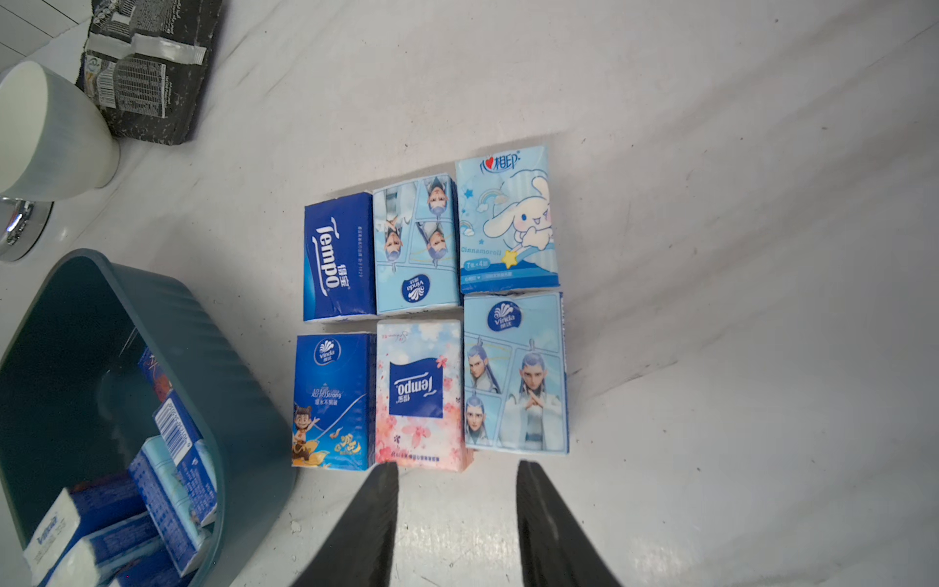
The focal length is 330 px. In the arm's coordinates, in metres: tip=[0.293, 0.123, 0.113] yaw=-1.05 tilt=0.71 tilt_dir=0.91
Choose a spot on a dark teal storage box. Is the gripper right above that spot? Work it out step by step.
Dark teal storage box: pixel (79, 402)
Where the gripper would land: (502, 430)
Error right in the picture ~ -0.368 m
Error up in the picture ~ -0.006 m (measured parallel to the ground, though from here the point appears above the landing spot)
Picture right, in the arm's axes = (cos(yaw), sin(yaw)) = (cos(-1.05), sin(-1.05)) = (0.498, -0.867)
Picture up, in the arm's axes = (-sin(yaw), cos(yaw)) = (0.867, 0.498)
Move = error right * picture right + error up * picture up = -0.368 * (0.498, -0.867) + (-0.006) * (0.867, 0.498) = (-0.188, 0.316) m
Goal = tip + move = (0.293, 0.123) + (-0.188, 0.316) = (0.105, 0.439) m
Distance to move = sqrt((-0.188)**2 + 0.316**2) = 0.368 m
Lined up (within 0.02 m)? 0.368 >= 0.02, so no
